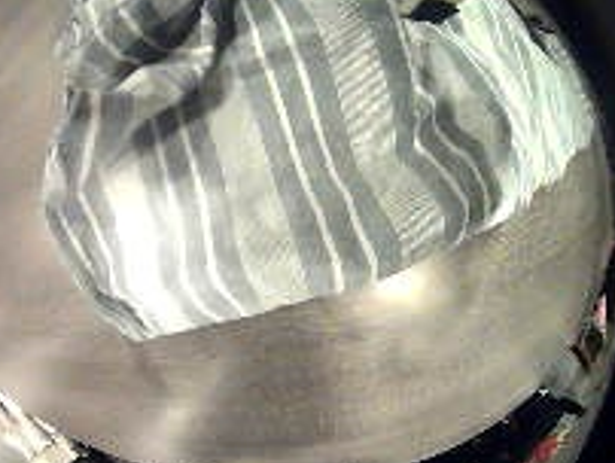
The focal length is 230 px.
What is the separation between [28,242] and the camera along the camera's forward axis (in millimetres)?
92

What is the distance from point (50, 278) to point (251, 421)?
0.696 ft

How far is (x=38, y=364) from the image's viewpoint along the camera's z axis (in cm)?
11.4

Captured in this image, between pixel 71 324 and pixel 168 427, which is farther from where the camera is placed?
pixel 168 427

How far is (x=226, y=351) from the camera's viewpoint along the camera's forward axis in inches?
5.10

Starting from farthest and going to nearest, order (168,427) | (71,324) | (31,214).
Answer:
(168,427) > (71,324) > (31,214)

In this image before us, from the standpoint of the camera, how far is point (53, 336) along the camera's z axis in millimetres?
111

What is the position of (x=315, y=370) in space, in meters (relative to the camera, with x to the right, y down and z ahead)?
(0.010, 0.091, 0.140)

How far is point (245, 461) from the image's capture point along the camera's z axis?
0.163 metres

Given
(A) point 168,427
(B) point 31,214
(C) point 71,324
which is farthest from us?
(A) point 168,427

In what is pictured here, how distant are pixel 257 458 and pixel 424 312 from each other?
211 mm

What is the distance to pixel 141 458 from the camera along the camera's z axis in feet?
0.524

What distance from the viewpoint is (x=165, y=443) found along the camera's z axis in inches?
5.93

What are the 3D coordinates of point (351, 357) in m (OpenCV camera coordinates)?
(0.033, 0.080, 0.141)

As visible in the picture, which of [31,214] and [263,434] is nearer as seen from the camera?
[31,214]

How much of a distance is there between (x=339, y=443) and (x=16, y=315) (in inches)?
14.73

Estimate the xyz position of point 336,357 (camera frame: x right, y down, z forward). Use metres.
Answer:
(0.023, 0.080, 0.139)

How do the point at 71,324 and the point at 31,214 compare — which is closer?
the point at 31,214

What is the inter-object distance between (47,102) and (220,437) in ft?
1.059

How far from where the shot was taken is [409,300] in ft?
0.445

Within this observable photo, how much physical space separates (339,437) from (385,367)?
0.296 feet

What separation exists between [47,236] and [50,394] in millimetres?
278

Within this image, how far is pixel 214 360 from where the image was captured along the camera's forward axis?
0.428 ft
